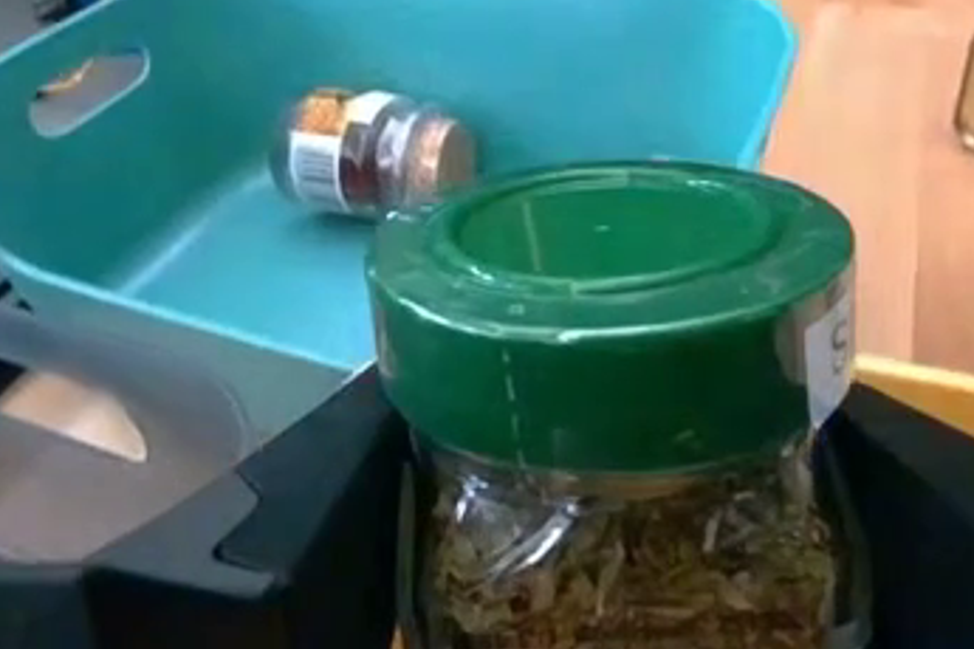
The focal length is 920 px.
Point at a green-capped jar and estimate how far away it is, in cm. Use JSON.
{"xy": [614, 424], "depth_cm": 7.2}
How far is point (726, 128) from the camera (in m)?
0.262
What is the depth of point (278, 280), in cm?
29.7
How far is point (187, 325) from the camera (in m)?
0.204
